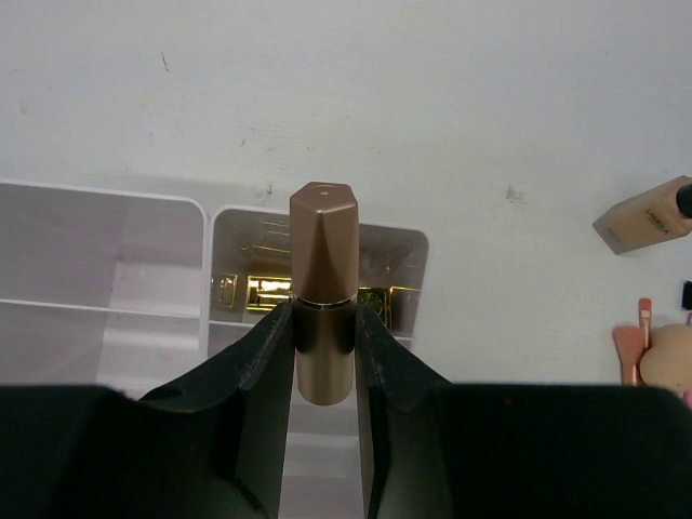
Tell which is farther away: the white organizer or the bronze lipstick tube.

The white organizer is the more distant one.

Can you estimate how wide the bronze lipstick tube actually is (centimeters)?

The bronze lipstick tube: about 2.0 centimeters.

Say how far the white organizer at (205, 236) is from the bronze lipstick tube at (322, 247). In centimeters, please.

7.6 centimeters

